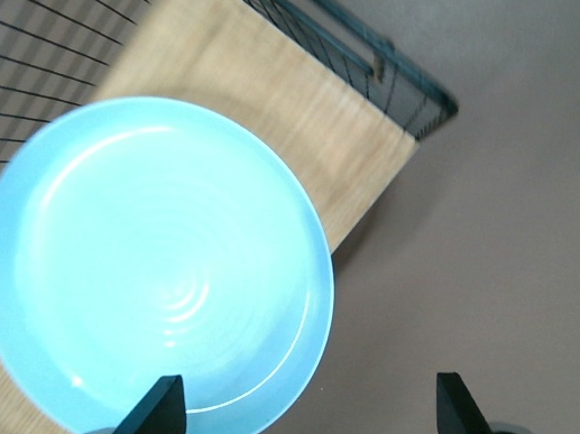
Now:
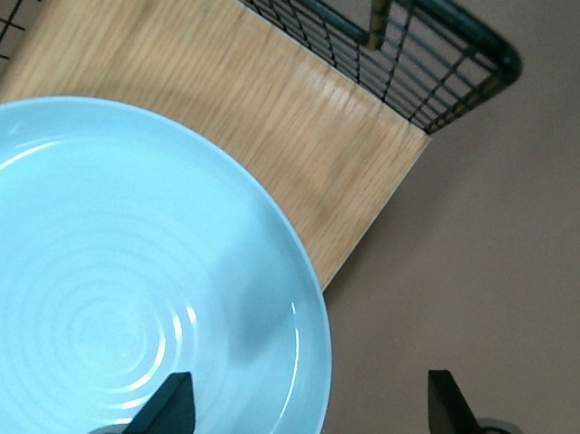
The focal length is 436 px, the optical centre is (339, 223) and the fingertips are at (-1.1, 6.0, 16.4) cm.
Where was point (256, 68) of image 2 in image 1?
[291, 83]
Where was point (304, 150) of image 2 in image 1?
[323, 147]
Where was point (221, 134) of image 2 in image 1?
[262, 130]
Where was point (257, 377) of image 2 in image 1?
[273, 326]
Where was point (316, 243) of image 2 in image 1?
[328, 218]
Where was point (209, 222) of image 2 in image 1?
[249, 197]
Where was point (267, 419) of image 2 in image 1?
[272, 363]
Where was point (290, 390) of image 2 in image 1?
[293, 343]
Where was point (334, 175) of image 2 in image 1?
[345, 167]
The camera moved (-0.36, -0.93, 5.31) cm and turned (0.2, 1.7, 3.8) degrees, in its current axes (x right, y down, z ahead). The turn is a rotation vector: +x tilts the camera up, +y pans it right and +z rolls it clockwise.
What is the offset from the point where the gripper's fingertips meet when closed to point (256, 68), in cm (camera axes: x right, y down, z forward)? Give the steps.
Same point in image 1: (291, 83)
Lens distortion: small
Corrected for the turn = (291, 83) rotated by (-0.2, -1.7, -3.8) degrees = (269, 88)
Disparity in y = 88 - 68 = 20 px
Pixels from centre = 88 - 223 = -135 px
Depth = (focal length × move down - pixels from centre × move ahead) / disparity = (436 × (-0.93) - (-135) × 5.31) / 20 = (-405.48 - (-716.85)) / 20 = 311.37 / 20 = 15.6 cm
Right of the camera = (x - centre x) × depth / focal length = (256 - 339) × 15.6 / 436 = -3.0 cm
Down from the camera = (y - centre y) × depth / focal length = (68 - 223) × 15.6 / 436 = -5.5 cm
Offset = (right, down, depth) - fingertips = (-3.0, -5.5, 15.6) - (-1.1, 6.0, 16.4) = (-1.9, -11.5, -0.8) cm
Between the fingers? no
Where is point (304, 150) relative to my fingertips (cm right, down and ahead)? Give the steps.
Same point in image 1: (323, 147)
Lens distortion: small
Corrected for the turn = (323, 147) rotated by (-0.2, -1.7, -3.8) degrees = (305, 150)
Disparity in x = 305 - 304 = 1 px, too small to triangulate
Depth by eye ≈ 16.5 cm
Right of the camera = (x - centre x) × depth / focal length = (304 - 339) × 16.5 / 436 = -1.3 cm
Down from the camera = (y - centre y) × depth / focal length = (150 - 223) × 16.5 / 436 = -2.8 cm
Offset = (right, down, depth) - fingertips = (-1.3, -2.8, 16.5) - (-1.1, 6.0, 16.4) = (-0.2, -8.8, 0.1) cm
Between the fingers? no
